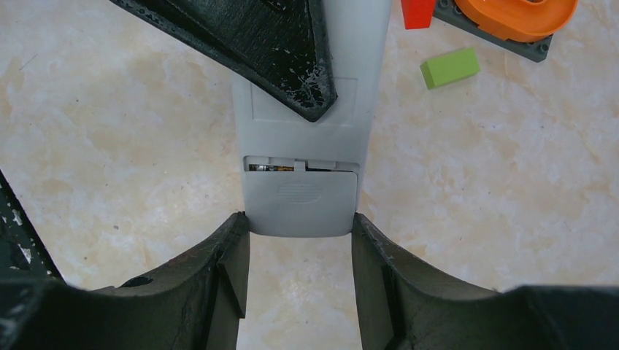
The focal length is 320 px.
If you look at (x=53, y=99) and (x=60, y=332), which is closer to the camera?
(x=60, y=332)

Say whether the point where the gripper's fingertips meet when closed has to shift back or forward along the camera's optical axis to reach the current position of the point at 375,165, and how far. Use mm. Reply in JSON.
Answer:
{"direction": "forward", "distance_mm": 147}

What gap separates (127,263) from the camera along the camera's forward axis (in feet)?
0.87

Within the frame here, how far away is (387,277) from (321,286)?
21.9cm

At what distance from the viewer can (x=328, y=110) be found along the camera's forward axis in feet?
0.37

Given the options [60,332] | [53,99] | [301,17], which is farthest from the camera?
[53,99]

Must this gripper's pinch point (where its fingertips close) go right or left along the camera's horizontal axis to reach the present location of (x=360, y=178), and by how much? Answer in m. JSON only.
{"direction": "right", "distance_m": 0.024}

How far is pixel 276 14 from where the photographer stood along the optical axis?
0.297ft

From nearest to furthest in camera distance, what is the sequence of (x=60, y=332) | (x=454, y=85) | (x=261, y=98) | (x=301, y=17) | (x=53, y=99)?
1. (x=60, y=332)
2. (x=301, y=17)
3. (x=261, y=98)
4. (x=53, y=99)
5. (x=454, y=85)

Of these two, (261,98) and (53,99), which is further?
(53,99)

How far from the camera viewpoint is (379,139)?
0.977 ft

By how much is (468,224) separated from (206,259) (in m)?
0.29

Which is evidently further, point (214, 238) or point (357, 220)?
point (357, 220)

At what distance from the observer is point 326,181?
12.6 centimetres

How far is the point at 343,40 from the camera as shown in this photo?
0.10m

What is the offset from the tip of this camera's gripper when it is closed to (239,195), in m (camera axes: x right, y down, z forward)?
(-0.058, -0.005, 0.131)

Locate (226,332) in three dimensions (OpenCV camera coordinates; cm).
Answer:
(-2.5, 4.6, 9.3)

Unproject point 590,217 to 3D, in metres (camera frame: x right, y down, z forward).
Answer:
(0.292, 0.042, 0.324)

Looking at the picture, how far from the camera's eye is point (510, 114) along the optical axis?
0.32 metres

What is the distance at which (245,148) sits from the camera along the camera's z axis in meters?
0.12

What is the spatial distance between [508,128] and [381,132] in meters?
0.13

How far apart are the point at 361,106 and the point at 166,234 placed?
0.23 metres

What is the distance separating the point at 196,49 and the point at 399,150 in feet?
0.79

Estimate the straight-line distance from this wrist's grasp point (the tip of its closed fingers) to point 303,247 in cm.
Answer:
14.3

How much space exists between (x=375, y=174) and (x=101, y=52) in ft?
0.87

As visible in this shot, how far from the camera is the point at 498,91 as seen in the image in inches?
12.43

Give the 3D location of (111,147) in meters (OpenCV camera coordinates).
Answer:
(-0.170, -0.025, 0.268)
